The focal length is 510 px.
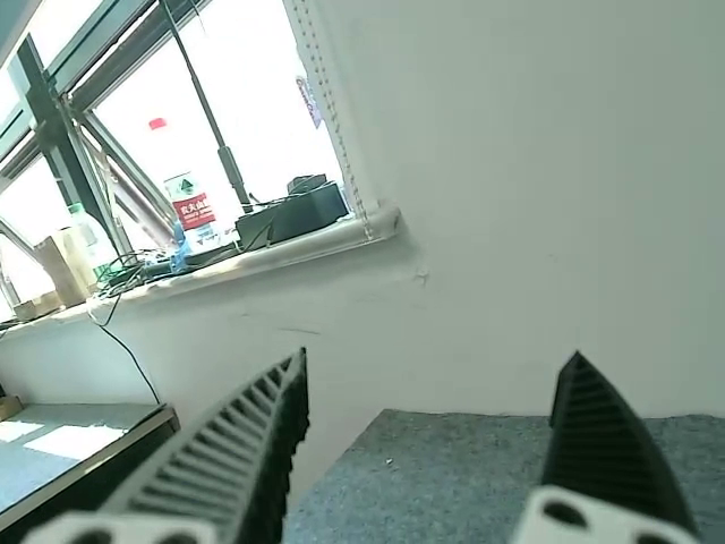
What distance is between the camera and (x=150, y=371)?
1.121 meters

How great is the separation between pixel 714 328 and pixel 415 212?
0.310 meters

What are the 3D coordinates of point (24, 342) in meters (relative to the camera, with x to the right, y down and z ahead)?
(-1.022, 0.212, 1.560)

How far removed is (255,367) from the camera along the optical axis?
88.2 centimetres

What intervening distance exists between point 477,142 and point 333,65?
19.5cm

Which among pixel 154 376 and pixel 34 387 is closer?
pixel 154 376

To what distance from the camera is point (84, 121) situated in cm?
122.7

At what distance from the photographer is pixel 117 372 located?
122.4 cm

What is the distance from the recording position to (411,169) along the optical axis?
0.581m

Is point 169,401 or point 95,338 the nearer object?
point 169,401

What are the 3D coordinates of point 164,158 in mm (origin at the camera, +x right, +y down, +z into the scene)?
(-328, -193, 861)

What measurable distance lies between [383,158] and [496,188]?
14.2 cm

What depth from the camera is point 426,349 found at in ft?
2.121

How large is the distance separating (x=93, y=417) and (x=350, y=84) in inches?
41.69

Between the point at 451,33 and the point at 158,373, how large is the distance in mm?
914

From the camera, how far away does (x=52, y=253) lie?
1.300m

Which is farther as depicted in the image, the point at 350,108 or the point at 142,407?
the point at 142,407

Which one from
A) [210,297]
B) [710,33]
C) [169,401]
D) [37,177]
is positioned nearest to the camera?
[710,33]

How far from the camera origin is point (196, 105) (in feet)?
2.980

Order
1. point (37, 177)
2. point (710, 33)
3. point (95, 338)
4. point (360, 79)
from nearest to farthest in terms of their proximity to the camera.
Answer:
point (710, 33)
point (360, 79)
point (95, 338)
point (37, 177)

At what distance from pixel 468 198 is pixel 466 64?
13.4 centimetres

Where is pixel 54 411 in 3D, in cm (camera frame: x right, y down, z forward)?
(-84.6, 38.4, 142.1)

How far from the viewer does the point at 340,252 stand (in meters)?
0.680
